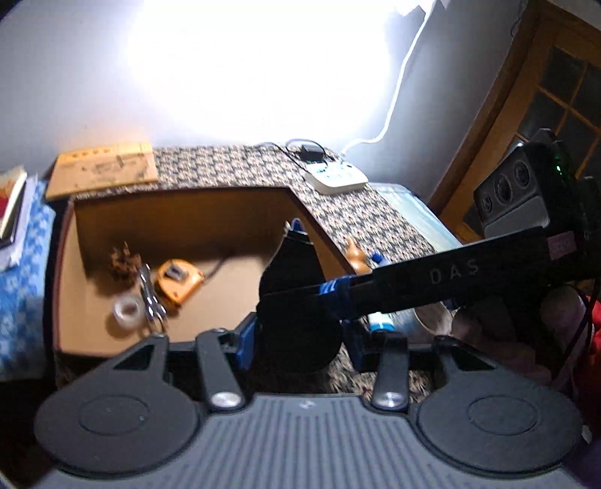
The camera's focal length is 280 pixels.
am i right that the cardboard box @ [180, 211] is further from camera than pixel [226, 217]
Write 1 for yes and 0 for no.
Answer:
0
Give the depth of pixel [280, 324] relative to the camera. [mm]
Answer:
137
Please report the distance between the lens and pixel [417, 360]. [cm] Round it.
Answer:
9
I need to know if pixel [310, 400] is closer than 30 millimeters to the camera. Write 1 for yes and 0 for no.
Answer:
0
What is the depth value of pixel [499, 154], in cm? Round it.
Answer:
115
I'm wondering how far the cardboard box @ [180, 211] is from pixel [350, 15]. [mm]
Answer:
676
